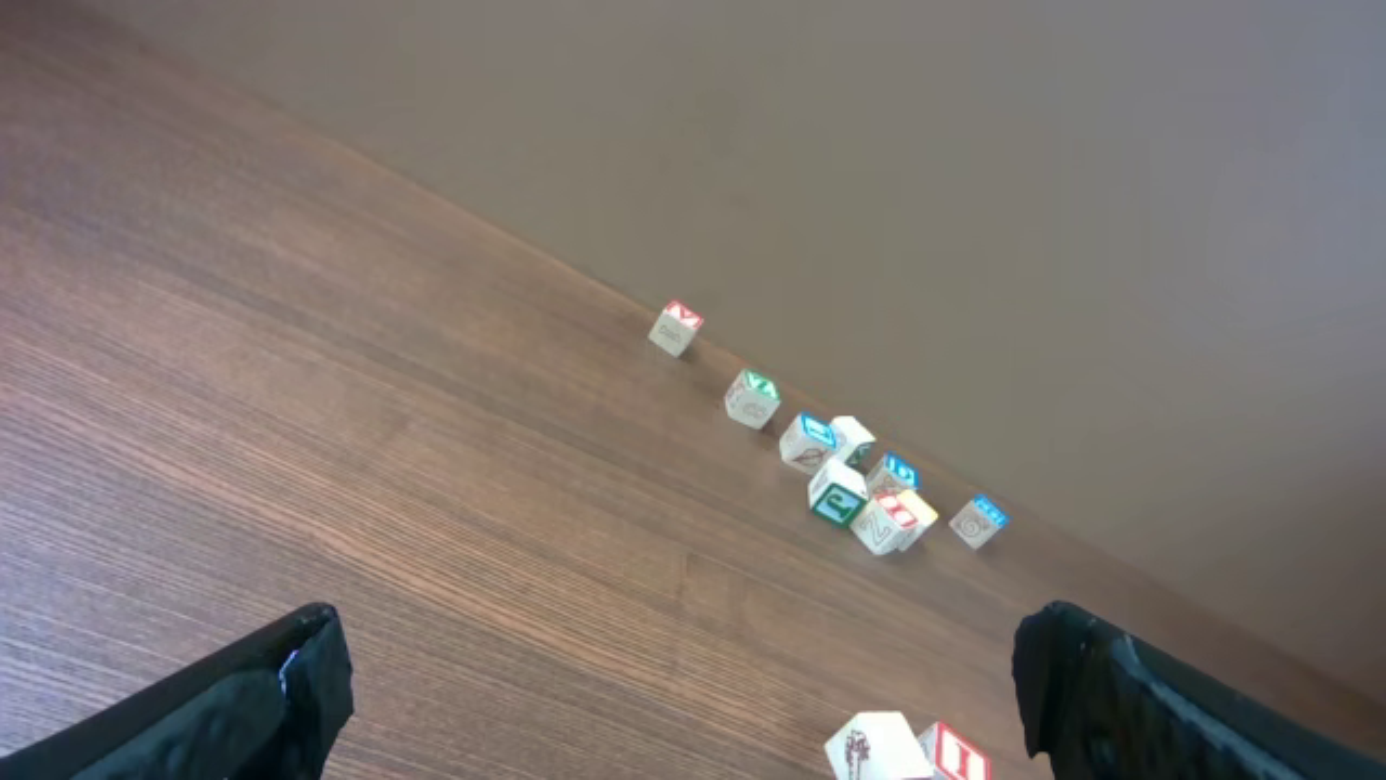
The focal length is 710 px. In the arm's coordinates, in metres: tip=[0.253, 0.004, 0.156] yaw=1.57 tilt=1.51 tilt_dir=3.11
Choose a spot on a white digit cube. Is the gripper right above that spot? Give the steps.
White digit cube: pixel (752, 393)
Going straight down, the gripper lands: below the image
Error right in the image ≈ 0.131 m
Error up in the image ≈ 0.399 m
Image right, in the arm's axes = (cos(yaw), sin(yaw)) = (cos(1.57), sin(1.57)) = (0.001, 1.000)
Image up, in the arm's axes = (-sin(yaw), cos(yaw)) = (-1.000, 0.001)
Move = error right × image right + error up × image up = 0.131 × (0.001, 1.000) + 0.399 × (-1.000, 0.001) = (-0.399, 0.131) m
New position = tip + move = (0.253, 0.004) + (-0.399, 0.131) = (-0.146, 0.135) m
Length of the move = √((-0.399)² + 0.131²) = 0.420 m
Lined up (within 0.02 m)? 0.420 ≥ 0.02, so no
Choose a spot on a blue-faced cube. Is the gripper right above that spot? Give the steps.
Blue-faced cube: pixel (839, 497)
Going straight down, the gripper lands: below the image
Error right in the image ≈ 0.199 m
Error up in the image ≈ 0.321 m
Image right, in the arm's axes = (cos(yaw), sin(yaw)) = (cos(1.57), sin(1.57)) = (0.001, 1.000)
Image up, in the arm's axes = (-sin(yaw), cos(yaw)) = (-1.000, 0.001)
Move = error right × image right + error up × image up = 0.199 × (0.001, 1.000) + 0.321 × (-1.000, 0.001) = (-0.321, 0.199) m
New position = tip + move = (0.253, 0.004) + (-0.321, 0.199) = (-0.068, 0.203) m
Length of the move = √((-0.321)² + 0.199²) = 0.378 m
Lined up (within 0.02 m)? 0.378 ≥ 0.02, so no
